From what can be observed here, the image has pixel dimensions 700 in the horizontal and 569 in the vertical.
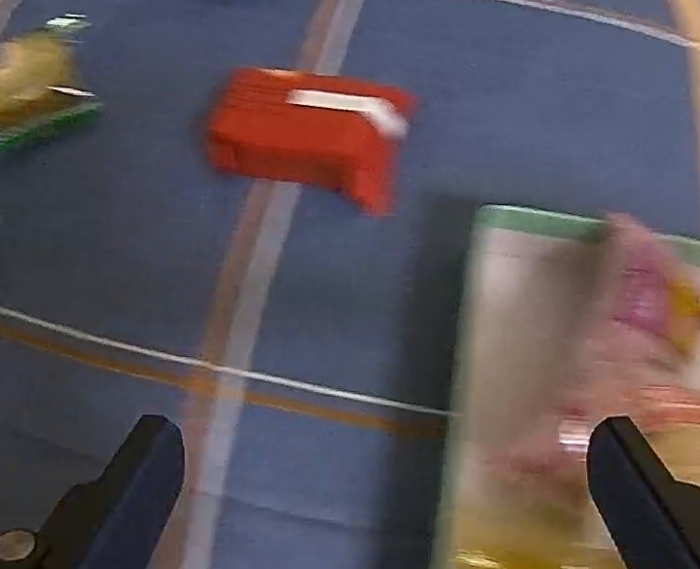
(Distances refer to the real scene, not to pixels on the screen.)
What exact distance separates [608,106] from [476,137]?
0.076 m

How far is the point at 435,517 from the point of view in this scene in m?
0.192

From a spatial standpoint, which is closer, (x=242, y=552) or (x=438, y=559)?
(x=438, y=559)

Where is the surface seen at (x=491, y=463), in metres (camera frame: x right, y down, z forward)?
(0.044, 0.056, 0.178)

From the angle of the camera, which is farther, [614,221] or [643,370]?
[614,221]

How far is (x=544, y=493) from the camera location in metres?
0.176

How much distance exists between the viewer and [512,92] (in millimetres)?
268

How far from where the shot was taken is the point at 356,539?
189 millimetres

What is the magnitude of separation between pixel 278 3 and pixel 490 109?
125 mm

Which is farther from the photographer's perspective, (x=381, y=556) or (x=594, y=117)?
(x=594, y=117)

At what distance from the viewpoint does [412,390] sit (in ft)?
0.693

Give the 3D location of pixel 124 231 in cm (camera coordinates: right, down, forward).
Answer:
(-9.3, -2.1, 23.3)

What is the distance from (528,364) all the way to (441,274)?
48mm

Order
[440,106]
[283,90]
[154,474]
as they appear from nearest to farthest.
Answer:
[154,474]
[283,90]
[440,106]

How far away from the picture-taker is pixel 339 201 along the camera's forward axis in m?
0.241

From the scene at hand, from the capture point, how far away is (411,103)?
0.263m

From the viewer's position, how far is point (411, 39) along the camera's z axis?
0.280 meters

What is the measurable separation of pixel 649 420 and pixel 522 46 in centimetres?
21.6

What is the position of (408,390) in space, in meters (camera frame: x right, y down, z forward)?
(0.021, 0.038, 0.211)

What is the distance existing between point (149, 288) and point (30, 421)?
0.071 meters

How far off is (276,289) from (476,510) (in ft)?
0.357

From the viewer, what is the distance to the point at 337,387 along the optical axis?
21.1 cm

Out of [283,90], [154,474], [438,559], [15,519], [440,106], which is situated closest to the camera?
[154,474]
